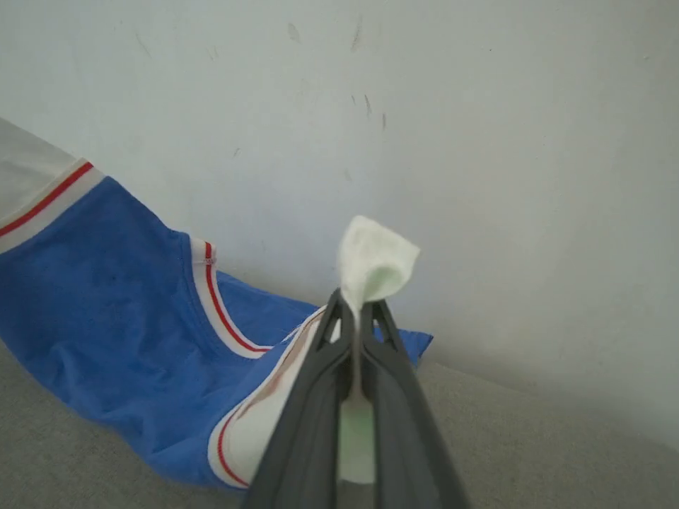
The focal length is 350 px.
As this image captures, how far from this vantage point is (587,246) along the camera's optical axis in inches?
11.89

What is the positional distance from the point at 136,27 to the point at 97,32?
0.225 ft

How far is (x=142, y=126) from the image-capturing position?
458mm

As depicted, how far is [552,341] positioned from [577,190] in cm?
17.6

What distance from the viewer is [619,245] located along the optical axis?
29.0 centimetres

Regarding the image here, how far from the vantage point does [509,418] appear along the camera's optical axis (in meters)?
0.31

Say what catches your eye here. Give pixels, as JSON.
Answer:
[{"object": "garment", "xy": [93, 305]}]

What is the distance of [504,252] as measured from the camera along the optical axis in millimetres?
338

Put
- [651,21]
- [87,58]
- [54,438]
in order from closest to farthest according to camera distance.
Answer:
[651,21] < [54,438] < [87,58]

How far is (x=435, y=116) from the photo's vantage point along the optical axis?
0.30m

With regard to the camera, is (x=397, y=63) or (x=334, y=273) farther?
(x=334, y=273)

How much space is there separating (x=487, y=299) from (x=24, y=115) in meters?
0.74

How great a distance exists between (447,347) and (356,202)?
0.717 ft

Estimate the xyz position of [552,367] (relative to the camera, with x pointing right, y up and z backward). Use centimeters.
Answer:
(24.5, -13.1, -38.6)

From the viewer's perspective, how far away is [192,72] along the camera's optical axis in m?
0.38

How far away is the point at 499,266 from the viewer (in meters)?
0.35

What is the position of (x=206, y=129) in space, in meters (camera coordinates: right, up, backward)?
(-0.156, 0.148, -0.415)

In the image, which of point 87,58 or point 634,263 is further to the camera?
point 87,58
